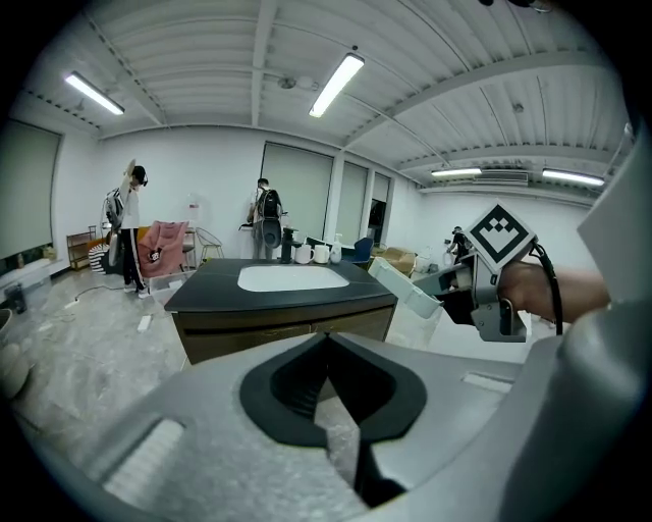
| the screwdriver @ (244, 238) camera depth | not found |
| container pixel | (403, 290) |
